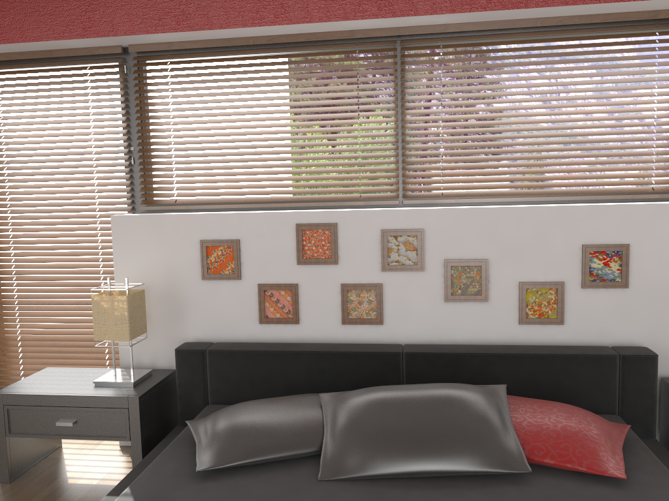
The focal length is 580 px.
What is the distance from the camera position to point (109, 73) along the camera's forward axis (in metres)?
3.14

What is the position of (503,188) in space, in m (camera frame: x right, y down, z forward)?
(0.85, -0.31, 2.90)

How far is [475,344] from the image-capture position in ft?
8.97

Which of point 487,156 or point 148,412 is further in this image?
point 487,156

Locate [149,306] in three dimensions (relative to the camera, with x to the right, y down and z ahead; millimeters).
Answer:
(-940, 287, 2940)

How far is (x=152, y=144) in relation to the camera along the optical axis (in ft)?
10.3

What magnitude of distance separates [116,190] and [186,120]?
1.80 feet

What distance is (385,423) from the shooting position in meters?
2.04

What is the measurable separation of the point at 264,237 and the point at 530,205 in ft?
4.27

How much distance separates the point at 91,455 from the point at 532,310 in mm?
2276

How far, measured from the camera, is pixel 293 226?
9.18ft

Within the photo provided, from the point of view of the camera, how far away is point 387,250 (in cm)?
274

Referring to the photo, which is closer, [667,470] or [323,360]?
[667,470]

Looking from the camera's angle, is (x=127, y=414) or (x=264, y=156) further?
(x=264, y=156)

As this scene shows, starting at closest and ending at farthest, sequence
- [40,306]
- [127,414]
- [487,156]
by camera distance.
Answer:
[127,414] < [487,156] < [40,306]

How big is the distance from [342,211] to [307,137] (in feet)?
1.69

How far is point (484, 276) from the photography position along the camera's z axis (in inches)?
106

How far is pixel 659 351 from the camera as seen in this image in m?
2.62

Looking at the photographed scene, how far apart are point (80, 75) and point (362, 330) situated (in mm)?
2057

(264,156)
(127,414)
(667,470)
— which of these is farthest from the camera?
(264,156)

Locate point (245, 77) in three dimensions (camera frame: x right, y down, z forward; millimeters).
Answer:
(-466, -914, 3051)

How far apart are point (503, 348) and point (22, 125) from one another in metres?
2.81

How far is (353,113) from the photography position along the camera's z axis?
2.99m
